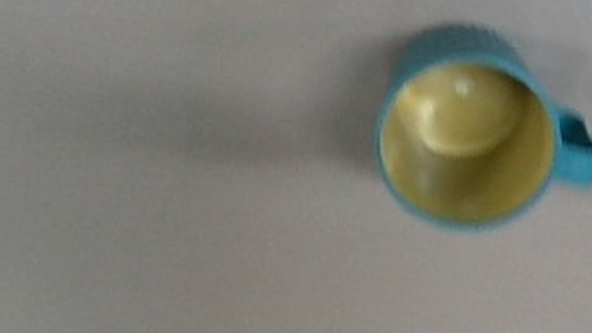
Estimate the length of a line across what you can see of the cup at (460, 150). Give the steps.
Actual span ≈ 9.5 cm
Endpoints: (405, 204), (535, 80)
Apparent span = sqrt((535 - 405)^2 + (204 - 80)^2) = 180 px
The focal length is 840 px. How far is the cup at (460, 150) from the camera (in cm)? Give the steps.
Distance = focal length * actual span / apparent span = 840 * 9.5 / 180 = 44.3 cm
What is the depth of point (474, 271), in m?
0.490
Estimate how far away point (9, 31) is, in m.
0.462
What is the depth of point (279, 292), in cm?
50.6
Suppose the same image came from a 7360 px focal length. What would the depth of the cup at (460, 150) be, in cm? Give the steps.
Distance = focal length * actual span / apparent span = 7360 * 9.5 / 180 = 388.4 cm
